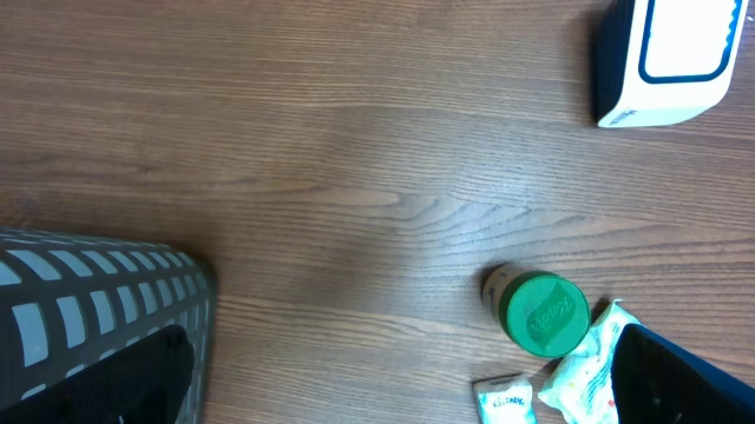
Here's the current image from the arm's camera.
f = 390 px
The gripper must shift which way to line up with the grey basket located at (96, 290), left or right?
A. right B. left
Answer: B. left
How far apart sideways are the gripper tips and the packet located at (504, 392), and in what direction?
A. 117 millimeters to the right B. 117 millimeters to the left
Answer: A. 117 millimeters to the right
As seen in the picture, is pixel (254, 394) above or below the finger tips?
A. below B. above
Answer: A. below
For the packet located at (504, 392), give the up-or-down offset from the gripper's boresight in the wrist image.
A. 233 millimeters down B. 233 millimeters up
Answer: A. 233 millimeters down
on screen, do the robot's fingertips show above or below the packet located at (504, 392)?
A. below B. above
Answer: B. above
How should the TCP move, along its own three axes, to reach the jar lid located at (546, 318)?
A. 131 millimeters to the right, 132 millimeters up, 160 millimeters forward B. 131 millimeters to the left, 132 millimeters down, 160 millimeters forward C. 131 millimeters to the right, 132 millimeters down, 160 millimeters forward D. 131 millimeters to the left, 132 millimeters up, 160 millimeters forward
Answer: C. 131 millimeters to the right, 132 millimeters down, 160 millimeters forward
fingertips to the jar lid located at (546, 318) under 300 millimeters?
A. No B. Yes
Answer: B. Yes
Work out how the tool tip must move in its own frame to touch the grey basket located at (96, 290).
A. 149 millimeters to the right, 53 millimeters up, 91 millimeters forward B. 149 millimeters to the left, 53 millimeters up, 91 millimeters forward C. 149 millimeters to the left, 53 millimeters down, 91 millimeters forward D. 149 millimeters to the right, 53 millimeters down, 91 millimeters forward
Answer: C. 149 millimeters to the left, 53 millimeters down, 91 millimeters forward
